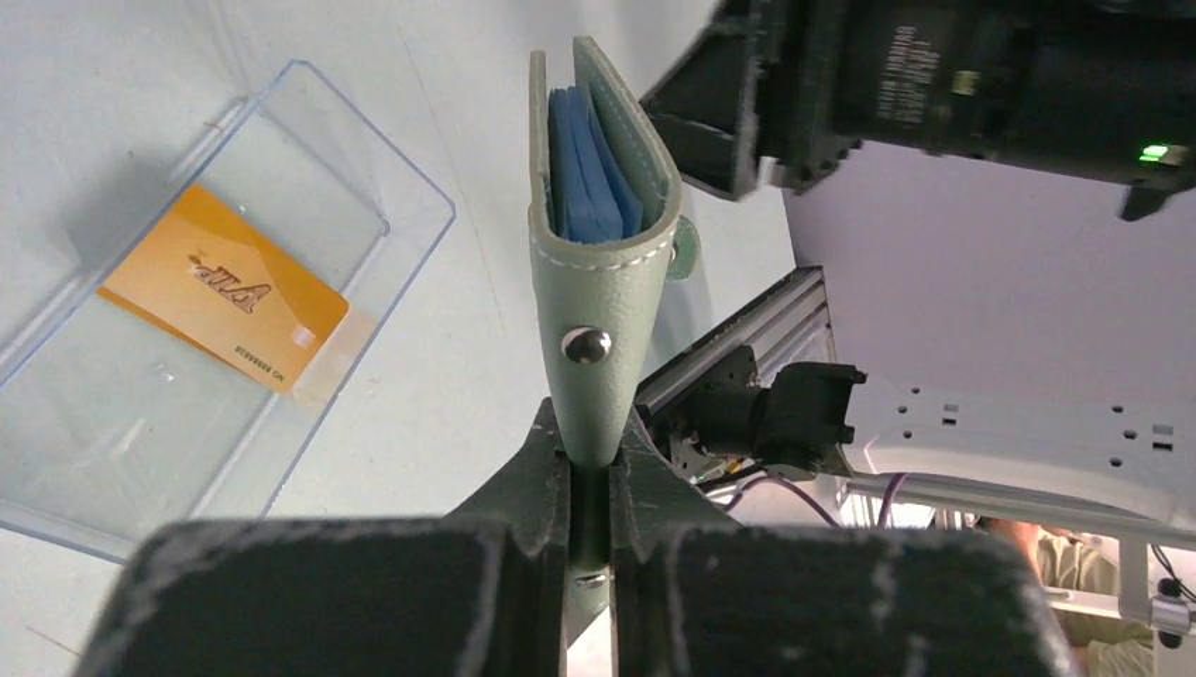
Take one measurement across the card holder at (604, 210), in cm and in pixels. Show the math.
Real size ≈ 1.8 cm
Opposite edges: (531, 252), (670, 252)
Size in the image = 670 − 531 = 139 px
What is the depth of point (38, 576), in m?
0.23
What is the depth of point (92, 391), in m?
0.24
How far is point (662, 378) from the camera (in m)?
0.53
